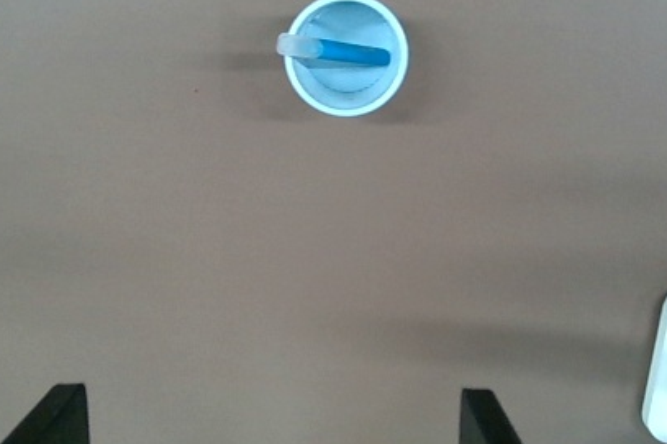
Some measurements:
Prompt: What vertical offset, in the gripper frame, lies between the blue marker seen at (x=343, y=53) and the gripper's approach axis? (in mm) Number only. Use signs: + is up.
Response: +114

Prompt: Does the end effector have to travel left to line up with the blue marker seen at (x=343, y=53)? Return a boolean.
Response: False

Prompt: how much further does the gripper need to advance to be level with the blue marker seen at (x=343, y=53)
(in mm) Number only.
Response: 348

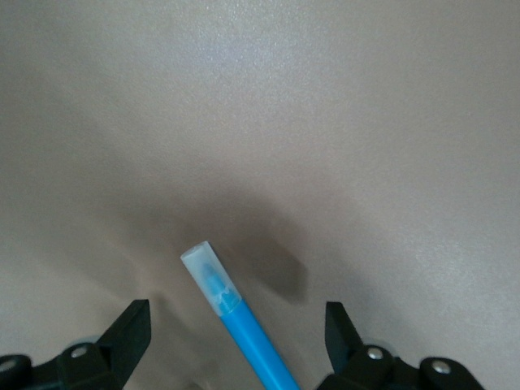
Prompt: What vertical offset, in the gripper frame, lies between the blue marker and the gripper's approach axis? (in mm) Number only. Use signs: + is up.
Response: -5

